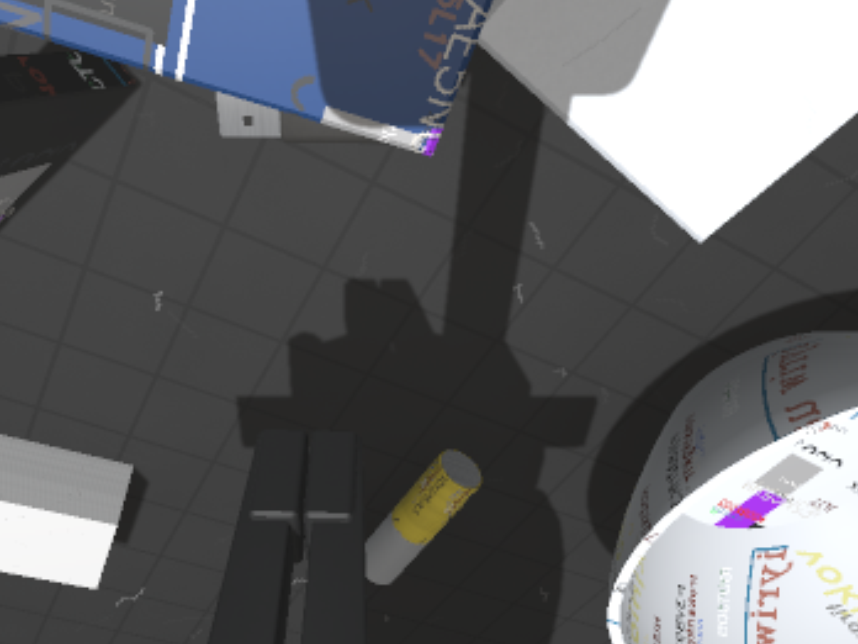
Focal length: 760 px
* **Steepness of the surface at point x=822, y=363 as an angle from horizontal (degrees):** 61
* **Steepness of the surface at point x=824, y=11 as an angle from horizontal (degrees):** 0
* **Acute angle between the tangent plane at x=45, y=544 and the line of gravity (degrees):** 90
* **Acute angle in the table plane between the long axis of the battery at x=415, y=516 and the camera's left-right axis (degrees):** 59
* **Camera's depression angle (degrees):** 53
